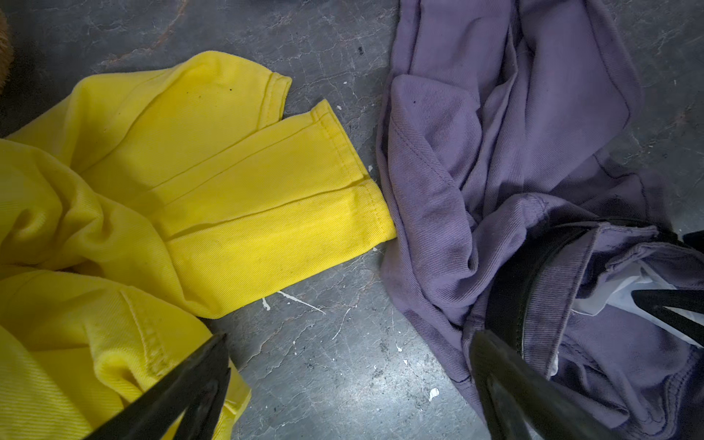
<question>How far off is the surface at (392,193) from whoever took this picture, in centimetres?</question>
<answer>about 23.2cm</answer>
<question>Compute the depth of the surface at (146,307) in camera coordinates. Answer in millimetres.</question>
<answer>about 171mm</answer>
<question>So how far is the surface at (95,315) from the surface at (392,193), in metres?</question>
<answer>about 0.227m</answer>
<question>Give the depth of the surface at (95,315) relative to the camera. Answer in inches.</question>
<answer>about 6.0in</answer>
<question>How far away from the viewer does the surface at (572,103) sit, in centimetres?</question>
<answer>about 24.0cm</answer>
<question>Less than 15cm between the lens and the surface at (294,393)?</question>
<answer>no</answer>
